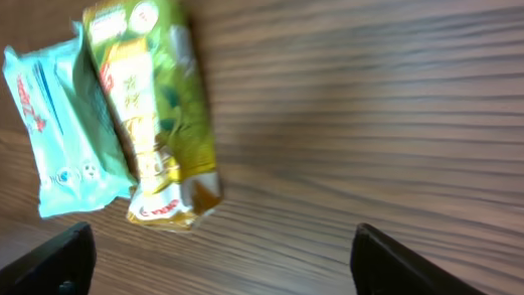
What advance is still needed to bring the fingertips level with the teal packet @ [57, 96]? 0.124 meters
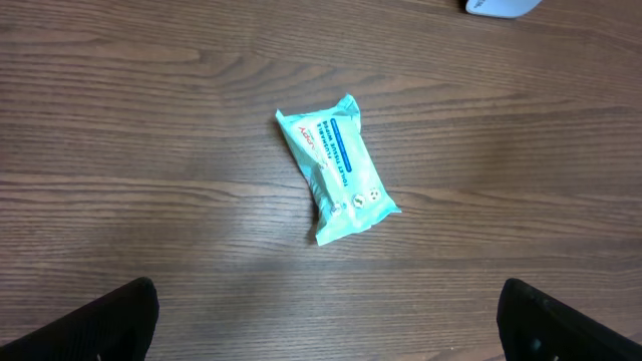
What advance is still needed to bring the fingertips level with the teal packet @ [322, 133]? 0.203 meters
